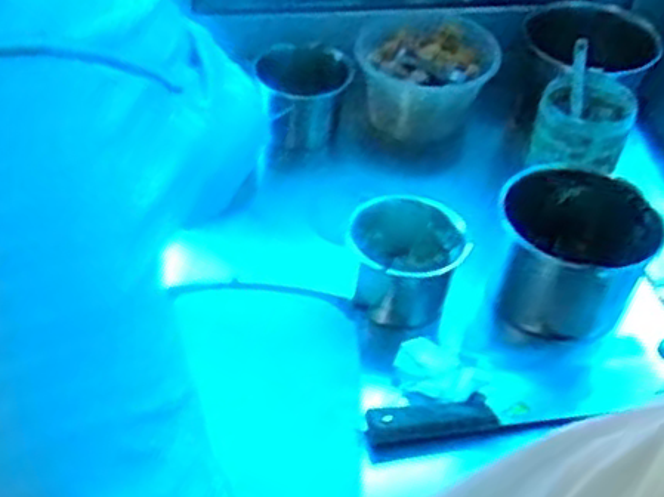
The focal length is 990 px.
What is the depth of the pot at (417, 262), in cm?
100.2
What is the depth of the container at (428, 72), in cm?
118.5
